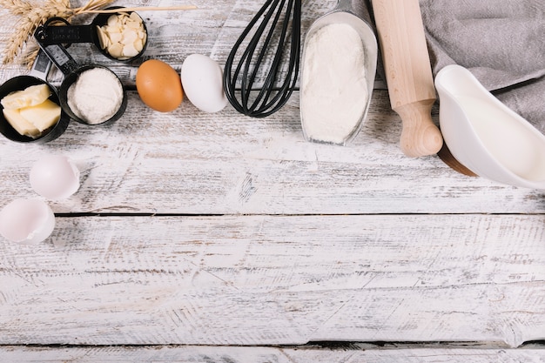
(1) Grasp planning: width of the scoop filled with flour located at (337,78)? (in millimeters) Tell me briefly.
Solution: Maybe 69 mm.
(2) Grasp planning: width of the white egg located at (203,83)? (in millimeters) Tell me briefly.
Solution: Maybe 40 mm.
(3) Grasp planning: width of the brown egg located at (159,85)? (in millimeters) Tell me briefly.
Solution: Maybe 43 mm.
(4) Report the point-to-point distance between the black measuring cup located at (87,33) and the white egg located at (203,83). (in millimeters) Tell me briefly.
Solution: About 125 mm, straight-line.
